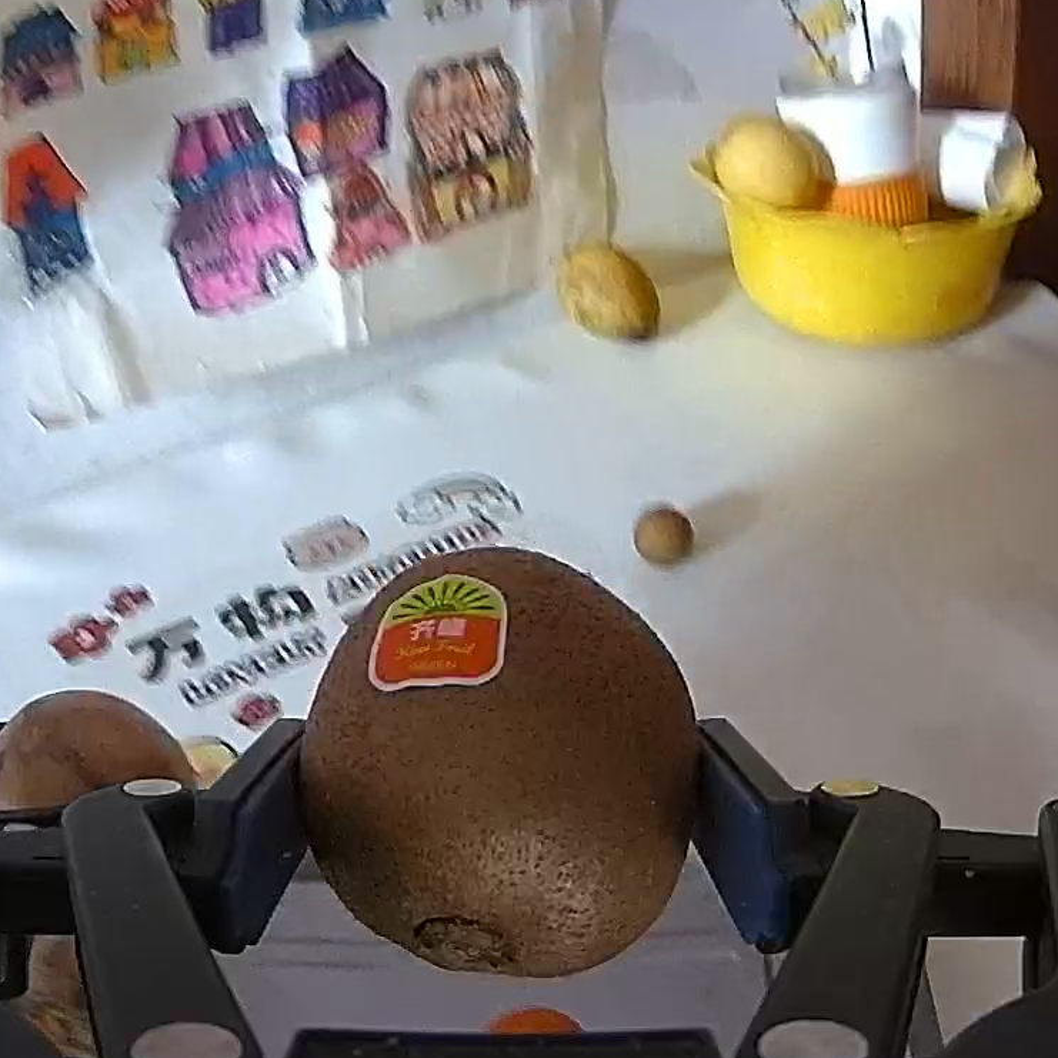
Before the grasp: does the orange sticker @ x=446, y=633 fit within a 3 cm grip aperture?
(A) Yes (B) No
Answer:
A
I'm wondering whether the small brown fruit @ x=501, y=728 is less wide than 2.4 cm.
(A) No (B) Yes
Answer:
A
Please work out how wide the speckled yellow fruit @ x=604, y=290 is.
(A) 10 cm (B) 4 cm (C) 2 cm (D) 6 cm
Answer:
D
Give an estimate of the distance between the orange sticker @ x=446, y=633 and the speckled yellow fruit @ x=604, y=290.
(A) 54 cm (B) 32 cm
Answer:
A
